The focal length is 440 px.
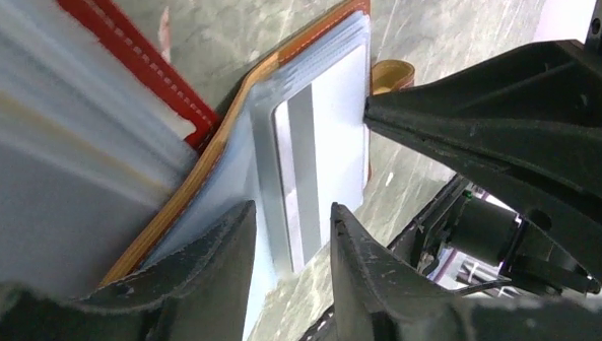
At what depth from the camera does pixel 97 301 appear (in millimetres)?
69

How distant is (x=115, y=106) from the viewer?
88 mm

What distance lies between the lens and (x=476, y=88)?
6.89 inches

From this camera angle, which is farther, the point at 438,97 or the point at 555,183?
the point at 438,97

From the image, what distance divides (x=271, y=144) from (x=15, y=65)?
0.081 m

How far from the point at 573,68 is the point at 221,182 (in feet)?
0.424

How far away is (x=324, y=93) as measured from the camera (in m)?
0.155

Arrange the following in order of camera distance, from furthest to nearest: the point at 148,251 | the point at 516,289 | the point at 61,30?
the point at 516,289, the point at 148,251, the point at 61,30

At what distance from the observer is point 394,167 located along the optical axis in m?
0.287

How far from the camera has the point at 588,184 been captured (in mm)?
127

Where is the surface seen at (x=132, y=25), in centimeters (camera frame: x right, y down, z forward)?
(-3.5, -3.0, 9.0)

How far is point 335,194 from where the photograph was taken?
0.631 feet

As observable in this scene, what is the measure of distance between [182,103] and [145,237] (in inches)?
1.35

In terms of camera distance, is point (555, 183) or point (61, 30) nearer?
point (61, 30)

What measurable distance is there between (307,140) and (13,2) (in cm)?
10.2

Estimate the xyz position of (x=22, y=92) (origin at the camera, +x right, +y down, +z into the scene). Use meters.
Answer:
(-0.045, -0.013, 0.072)

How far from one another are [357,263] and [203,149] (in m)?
0.053

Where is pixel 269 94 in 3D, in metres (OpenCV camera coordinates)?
(-0.010, -0.023, 0.136)

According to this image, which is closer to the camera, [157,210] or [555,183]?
[157,210]

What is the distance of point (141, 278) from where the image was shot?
0.275ft

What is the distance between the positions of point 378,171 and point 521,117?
115 mm

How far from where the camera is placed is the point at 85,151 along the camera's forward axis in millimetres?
84

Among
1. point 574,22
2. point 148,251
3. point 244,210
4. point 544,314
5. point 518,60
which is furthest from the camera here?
point 574,22
